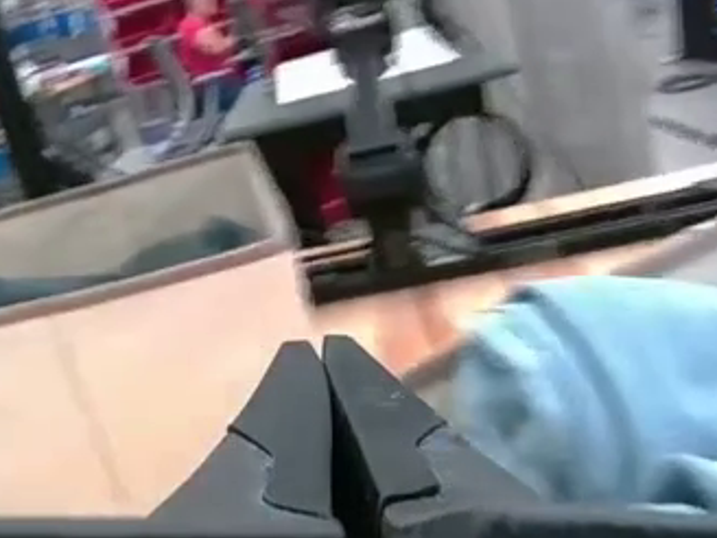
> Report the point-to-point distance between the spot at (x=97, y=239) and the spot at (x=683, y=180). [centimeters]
68.2 cm.
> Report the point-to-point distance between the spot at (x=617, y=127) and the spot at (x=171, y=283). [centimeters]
238.6 cm.
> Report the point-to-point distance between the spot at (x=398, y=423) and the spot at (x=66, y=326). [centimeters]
34.5 cm.
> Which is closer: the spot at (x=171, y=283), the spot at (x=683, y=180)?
The spot at (x=171, y=283).
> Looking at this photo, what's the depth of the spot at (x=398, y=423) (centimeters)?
7.8 cm.
